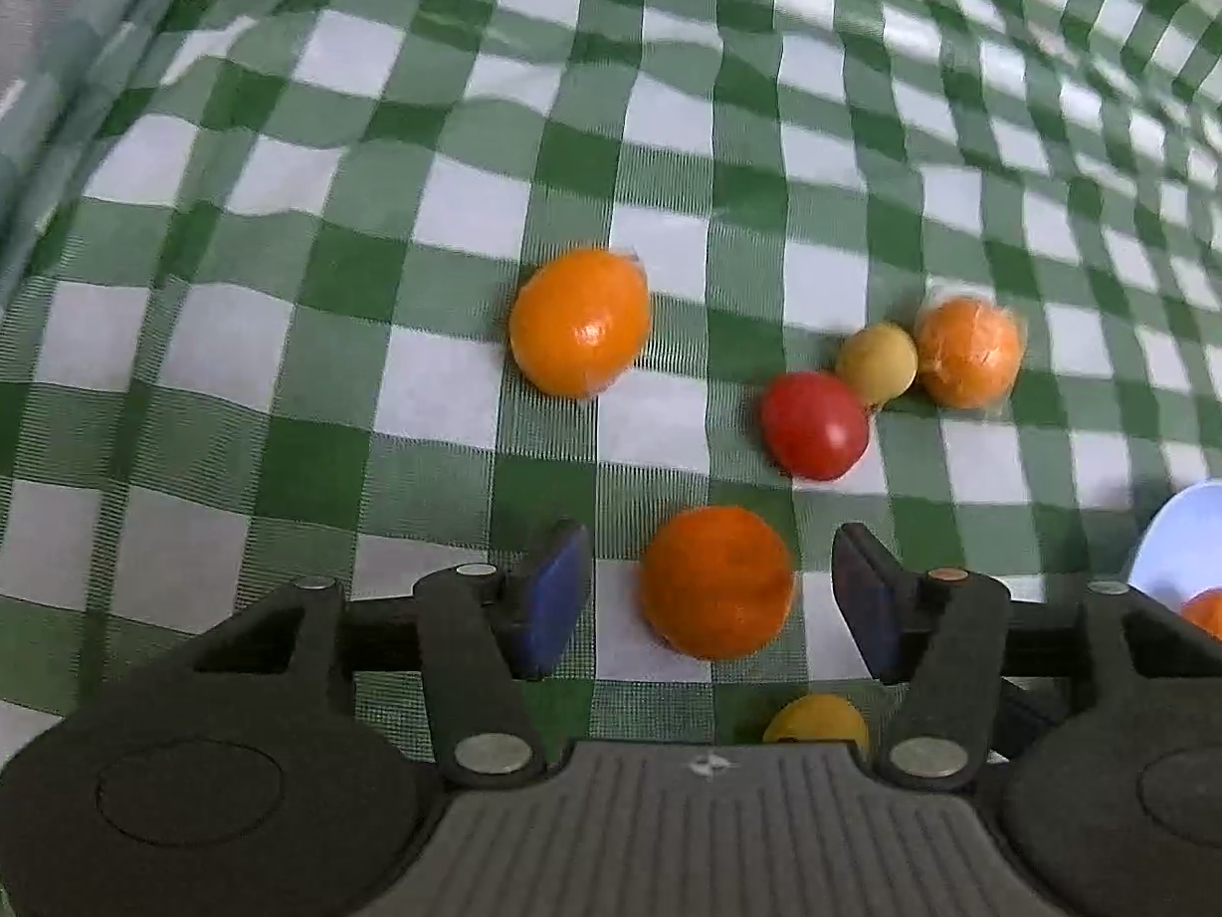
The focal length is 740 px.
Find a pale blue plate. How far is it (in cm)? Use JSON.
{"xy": [1213, 537], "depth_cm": 26.2}
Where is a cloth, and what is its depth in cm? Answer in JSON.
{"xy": [1135, 24], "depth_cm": 43.5}
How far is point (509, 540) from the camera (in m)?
0.180
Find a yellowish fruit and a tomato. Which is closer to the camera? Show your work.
Yellowish fruit: pixel (876, 361), depth ≈ 23.5 cm
Tomato: pixel (815, 419), depth ≈ 21.2 cm
Depths: 21.2 < 23.5
Closer: tomato
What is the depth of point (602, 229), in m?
0.235
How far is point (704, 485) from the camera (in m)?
0.210
